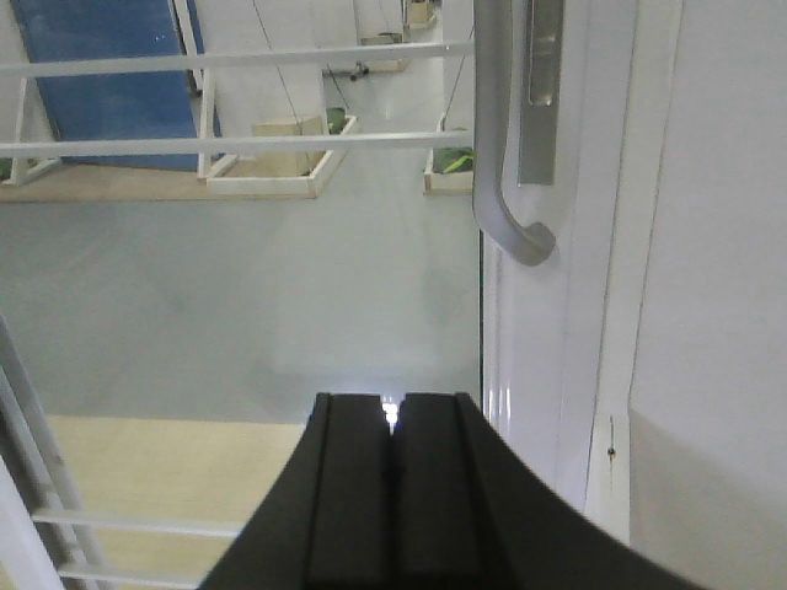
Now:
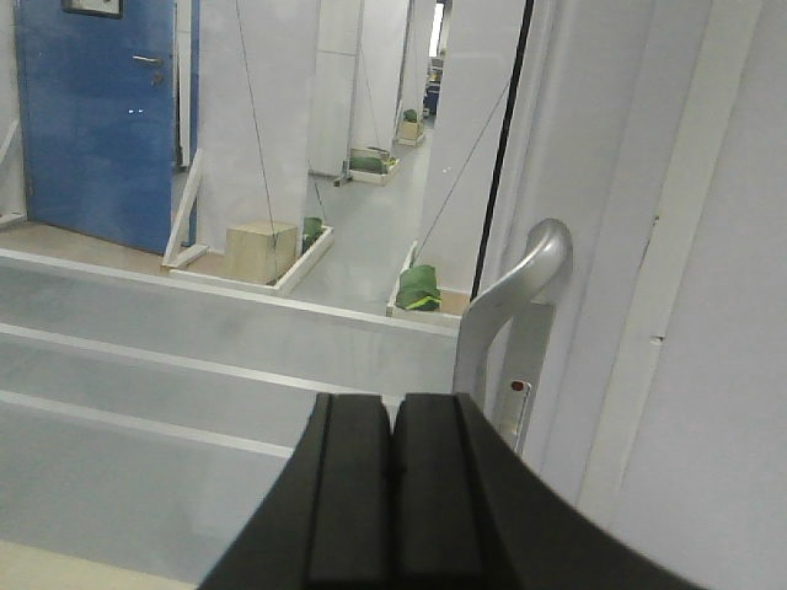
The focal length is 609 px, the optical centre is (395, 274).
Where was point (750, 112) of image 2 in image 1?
out of view
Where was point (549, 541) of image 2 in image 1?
on the gripper
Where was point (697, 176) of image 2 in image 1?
out of view
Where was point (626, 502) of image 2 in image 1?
[681, 101]
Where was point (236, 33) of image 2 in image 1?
out of view
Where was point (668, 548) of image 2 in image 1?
[732, 144]
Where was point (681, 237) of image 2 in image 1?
out of view
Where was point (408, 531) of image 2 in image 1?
on the gripper
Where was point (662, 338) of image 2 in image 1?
out of view
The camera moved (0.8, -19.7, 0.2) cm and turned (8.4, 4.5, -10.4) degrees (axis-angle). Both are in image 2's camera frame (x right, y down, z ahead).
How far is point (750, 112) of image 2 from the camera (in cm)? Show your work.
Match in image 1: out of view, so can't triangulate
Estimated depth: about 36.5 cm
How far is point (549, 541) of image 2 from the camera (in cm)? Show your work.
Match in image 1: it moves with the camera, so can't triangulate
Estimated depth: about 7.5 cm
